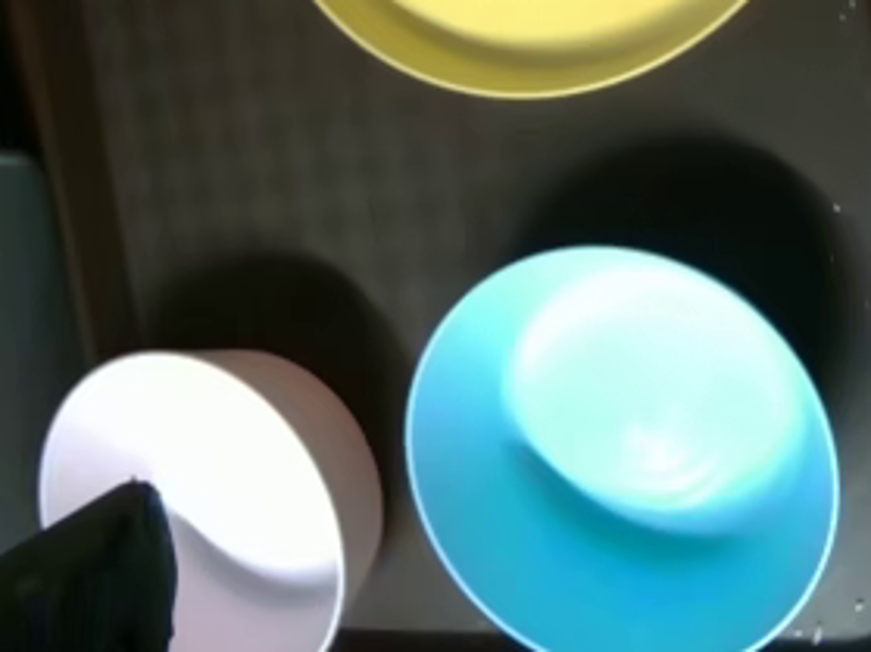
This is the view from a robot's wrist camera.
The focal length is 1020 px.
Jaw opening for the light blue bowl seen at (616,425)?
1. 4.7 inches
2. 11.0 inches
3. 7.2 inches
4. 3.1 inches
1.
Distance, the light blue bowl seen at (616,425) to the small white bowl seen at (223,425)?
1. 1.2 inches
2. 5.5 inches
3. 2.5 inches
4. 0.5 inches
2.
